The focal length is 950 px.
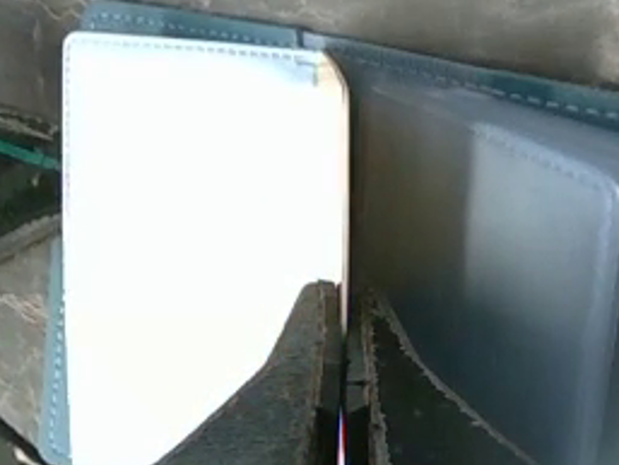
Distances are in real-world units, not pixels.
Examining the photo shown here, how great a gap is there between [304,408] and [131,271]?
0.097 meters

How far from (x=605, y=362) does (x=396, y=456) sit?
52 mm

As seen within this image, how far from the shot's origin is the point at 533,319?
12.9 centimetres

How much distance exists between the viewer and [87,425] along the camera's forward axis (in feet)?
0.655

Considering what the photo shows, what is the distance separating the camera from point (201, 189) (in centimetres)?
17.1

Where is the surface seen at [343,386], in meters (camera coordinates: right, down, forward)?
(0.004, 0.017, 0.105)

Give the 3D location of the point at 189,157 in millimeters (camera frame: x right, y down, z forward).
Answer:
(-22, -14, 172)

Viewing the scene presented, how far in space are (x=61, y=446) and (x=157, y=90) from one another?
119 mm

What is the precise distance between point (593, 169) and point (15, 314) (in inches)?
7.49

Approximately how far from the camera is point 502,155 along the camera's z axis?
0.130 m

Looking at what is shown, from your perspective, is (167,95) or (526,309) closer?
(526,309)

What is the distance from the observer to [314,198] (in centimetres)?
15.4

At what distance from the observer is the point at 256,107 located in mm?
159

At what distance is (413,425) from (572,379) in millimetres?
43

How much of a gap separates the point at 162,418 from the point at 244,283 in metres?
0.037

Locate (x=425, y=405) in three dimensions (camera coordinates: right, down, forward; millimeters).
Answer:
(12, 18, 96)

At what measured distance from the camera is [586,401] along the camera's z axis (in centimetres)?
12.5

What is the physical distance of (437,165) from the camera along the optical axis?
5.59 inches

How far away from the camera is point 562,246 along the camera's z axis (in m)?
0.124
